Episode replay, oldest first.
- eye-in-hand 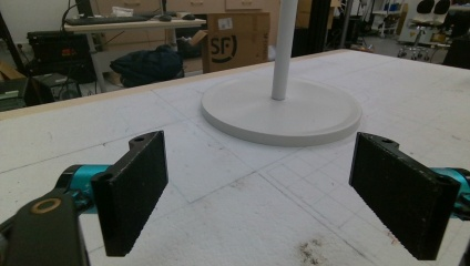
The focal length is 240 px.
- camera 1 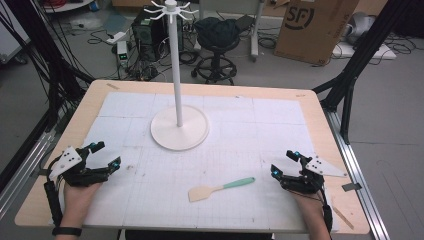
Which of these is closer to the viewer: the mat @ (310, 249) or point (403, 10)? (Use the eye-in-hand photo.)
the mat @ (310, 249)

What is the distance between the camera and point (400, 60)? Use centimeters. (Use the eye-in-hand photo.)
approximately 59.1 centimetres

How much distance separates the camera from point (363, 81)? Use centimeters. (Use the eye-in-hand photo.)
approximately 43.5 centimetres

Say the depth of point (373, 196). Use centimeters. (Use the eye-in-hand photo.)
approximately 9.1 centimetres

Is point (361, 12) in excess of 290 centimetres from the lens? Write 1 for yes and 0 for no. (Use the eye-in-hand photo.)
1

